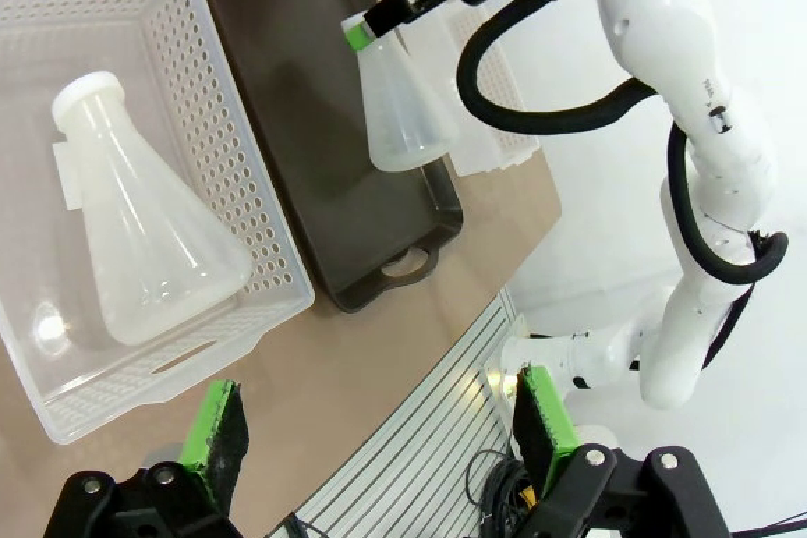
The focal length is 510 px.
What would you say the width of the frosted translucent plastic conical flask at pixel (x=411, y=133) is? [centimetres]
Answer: 7.3
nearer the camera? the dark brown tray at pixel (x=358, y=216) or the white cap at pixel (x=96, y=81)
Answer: white cap
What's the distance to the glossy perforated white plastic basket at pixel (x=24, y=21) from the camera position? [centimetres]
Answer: 28.9
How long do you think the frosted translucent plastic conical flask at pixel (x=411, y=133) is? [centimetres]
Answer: 12.1
